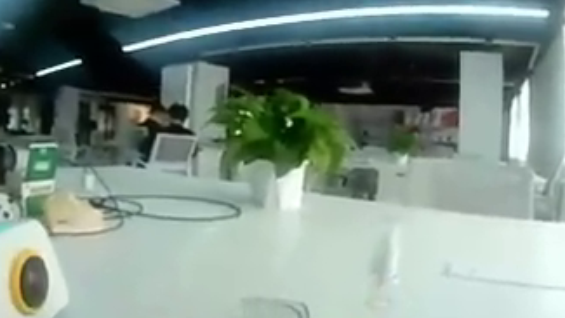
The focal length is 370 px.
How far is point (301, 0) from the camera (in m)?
3.746
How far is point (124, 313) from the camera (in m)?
0.330
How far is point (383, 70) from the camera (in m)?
5.134
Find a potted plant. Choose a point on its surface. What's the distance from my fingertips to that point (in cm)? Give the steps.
Where the fingertips would meet: pixel (313, 315), depth ≈ 12.8 cm
Potted plant: pixel (279, 134), depth ≈ 88.7 cm
Forward = object depth − fingertip depth = 88.7 − 12.8 = 75.9 cm
Right of the fingertips ≈ -1.9 cm
Down from the fingertips ≈ -12.9 cm
Straight-line distance = √(forward² + right² + down²) = √(75.9² + (-1.9)² + (-12.9)²) = 77.0 cm
